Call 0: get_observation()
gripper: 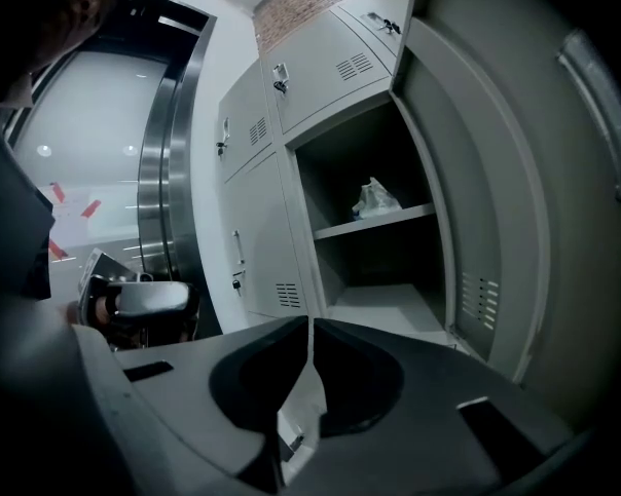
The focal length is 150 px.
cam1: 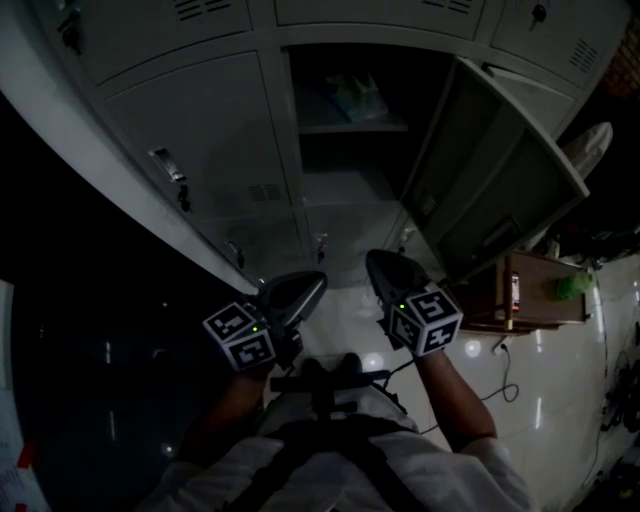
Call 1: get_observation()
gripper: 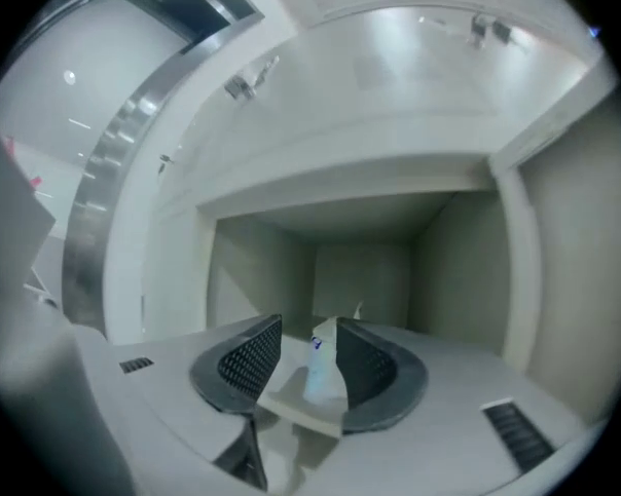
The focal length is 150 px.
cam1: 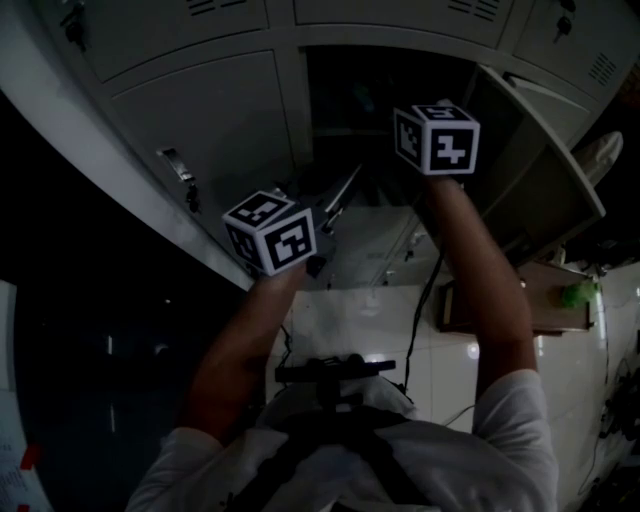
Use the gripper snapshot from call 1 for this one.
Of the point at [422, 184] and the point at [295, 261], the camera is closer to the point at [422, 184].
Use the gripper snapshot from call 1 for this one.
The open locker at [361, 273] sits 398 millimeters from the camera.
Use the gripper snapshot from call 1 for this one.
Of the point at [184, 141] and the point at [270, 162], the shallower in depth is the point at [270, 162].
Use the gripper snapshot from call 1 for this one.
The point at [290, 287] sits 367 millimeters from the camera.
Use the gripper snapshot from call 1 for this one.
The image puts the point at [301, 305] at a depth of 408 millimeters.
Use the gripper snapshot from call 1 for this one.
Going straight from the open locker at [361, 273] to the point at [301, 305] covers 182 millimeters.
